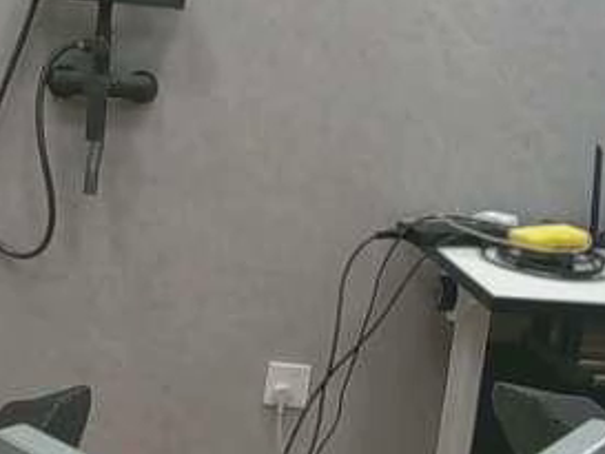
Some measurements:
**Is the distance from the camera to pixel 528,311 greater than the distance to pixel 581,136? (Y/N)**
N.

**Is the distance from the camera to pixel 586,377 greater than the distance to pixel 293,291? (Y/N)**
N.

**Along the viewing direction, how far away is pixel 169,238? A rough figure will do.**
1.4 meters.

